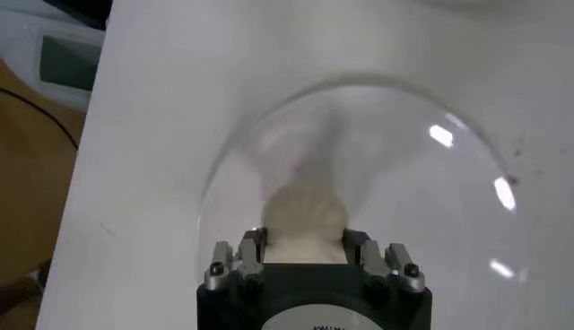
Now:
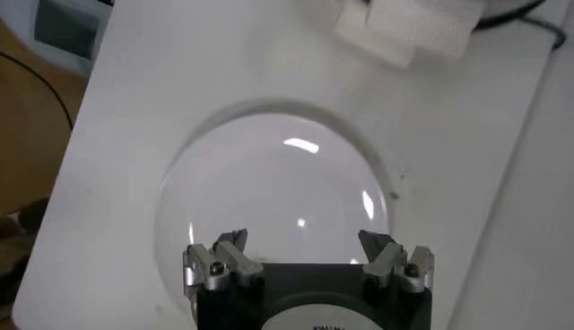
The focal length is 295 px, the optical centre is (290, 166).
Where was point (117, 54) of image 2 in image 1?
[124, 43]
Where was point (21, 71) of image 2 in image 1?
[30, 118]
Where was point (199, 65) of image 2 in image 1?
[230, 42]
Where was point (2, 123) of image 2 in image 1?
[14, 175]
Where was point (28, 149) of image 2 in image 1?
[42, 199]
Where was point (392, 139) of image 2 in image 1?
[495, 104]
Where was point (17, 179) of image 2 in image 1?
[33, 233]
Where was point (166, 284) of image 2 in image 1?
out of view
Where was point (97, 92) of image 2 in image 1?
[103, 95]
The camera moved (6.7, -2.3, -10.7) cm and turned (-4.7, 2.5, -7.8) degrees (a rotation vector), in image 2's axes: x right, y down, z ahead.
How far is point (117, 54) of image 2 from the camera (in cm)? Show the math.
In image 1: (124, 43)
Lens distortion: small
Corrected for the turn = (124, 43) rotated by (4.7, -2.5, 7.8) degrees = (120, -14)
Disparity in y = -14 − 54 = -68 px
Pixels from centre = -14 − 166 = -180 px
Depth = (focal length × move down − pixels from centre × move ahead) ÷ disparity = (295 × (-2.3) − (-180) × (-10.7)) ÷ (-68) = (-678.5 − 1926) ÷ (-68) = -2604.5 ÷ (-68) = 38.3 cm
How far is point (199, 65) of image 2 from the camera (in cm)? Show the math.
In image 1: (230, 42)
Lens distortion: small
Corrected for the turn = (230, 42) rotated by (4.7, -2.5, 7.8) degrees = (234, 3)
Disparity in y = 3 − 65 = -62 px
Pixels from centre = 3 − 166 = -163 px
Depth = (focal length × move down − pixels from centre × move ahead) ÷ disparity = (295 × (-2.3) − (-163) × (-10.7)) ÷ (-62) = (-678.5 − 1744.1) ÷ (-62) = -2422.6 ÷ (-62) = 39.1 cm
